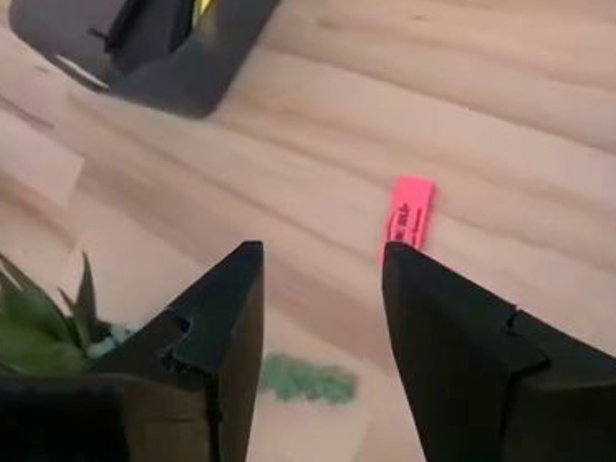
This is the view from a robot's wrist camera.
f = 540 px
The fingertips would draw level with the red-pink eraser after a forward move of 15.7 centimeters.
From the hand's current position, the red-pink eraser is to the right.
